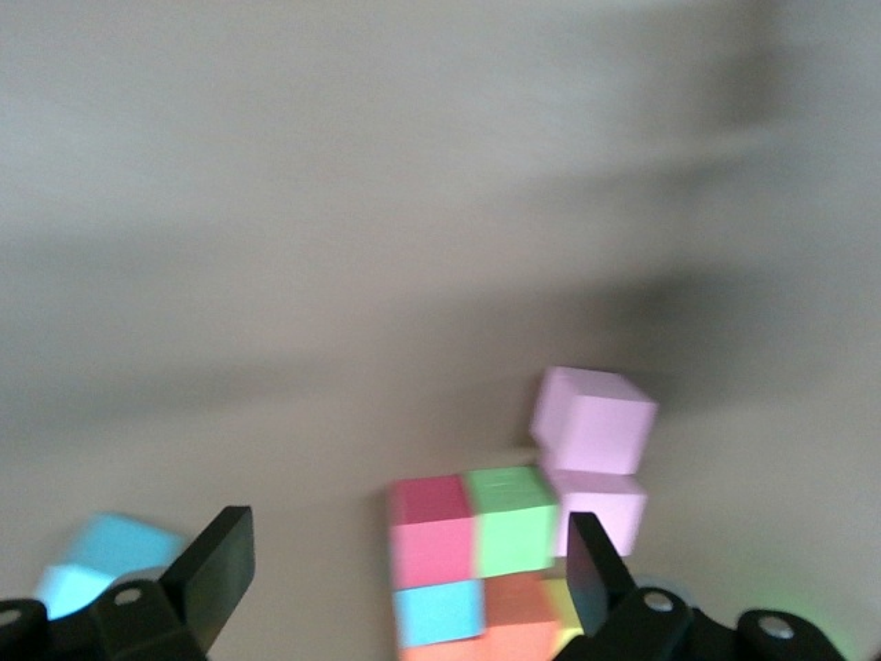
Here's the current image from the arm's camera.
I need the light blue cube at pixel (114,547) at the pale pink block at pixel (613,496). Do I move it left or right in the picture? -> right
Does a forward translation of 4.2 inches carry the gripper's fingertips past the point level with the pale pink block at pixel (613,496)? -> No
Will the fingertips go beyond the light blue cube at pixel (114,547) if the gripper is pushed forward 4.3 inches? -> No
